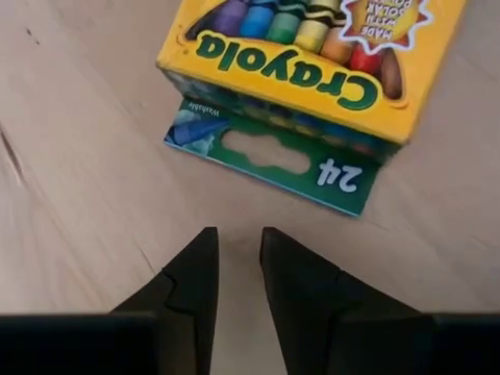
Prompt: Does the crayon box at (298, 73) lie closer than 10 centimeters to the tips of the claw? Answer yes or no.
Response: Yes

